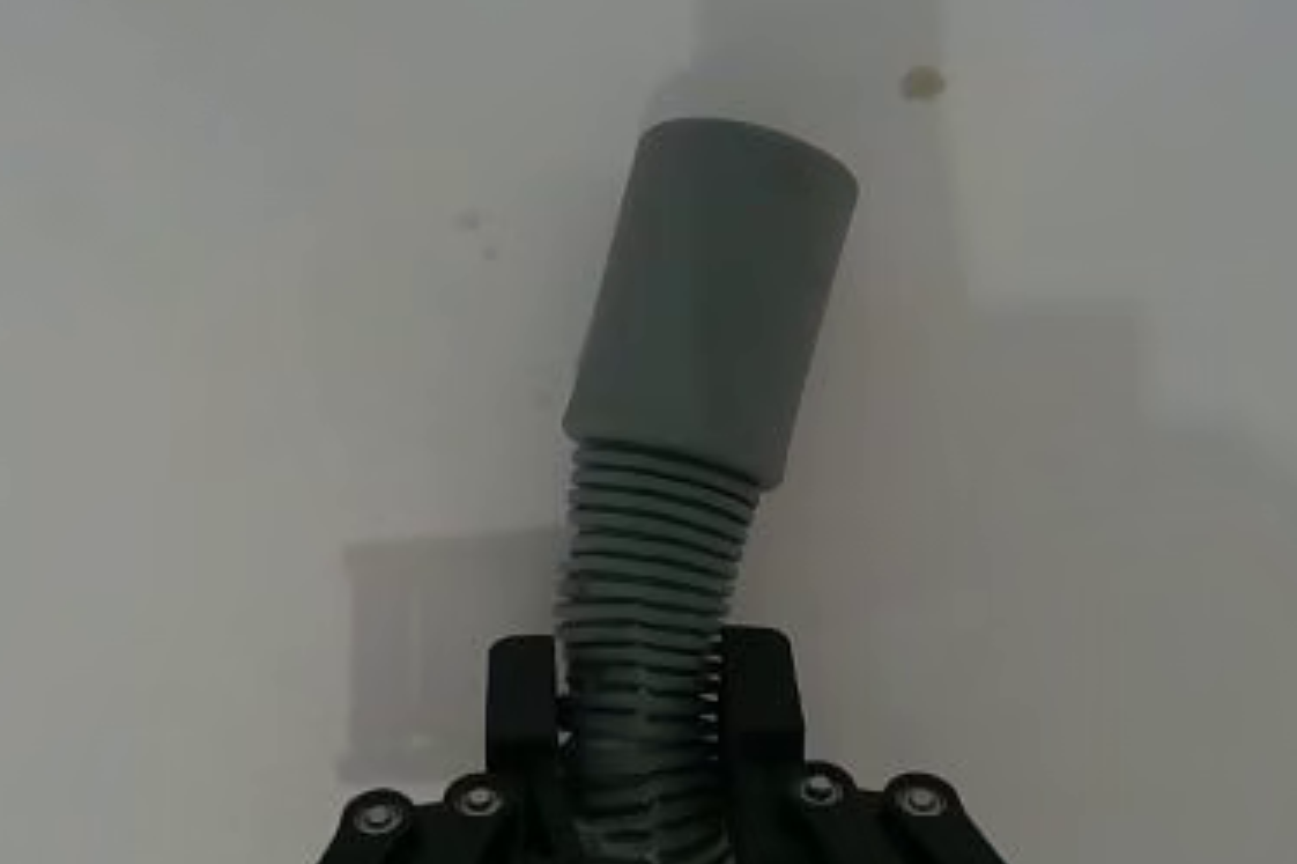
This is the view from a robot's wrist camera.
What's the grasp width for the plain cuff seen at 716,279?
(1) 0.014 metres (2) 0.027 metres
2
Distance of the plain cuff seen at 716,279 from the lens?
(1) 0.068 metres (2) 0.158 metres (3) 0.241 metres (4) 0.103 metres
2
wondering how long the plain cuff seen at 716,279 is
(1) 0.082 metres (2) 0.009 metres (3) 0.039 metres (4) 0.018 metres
3
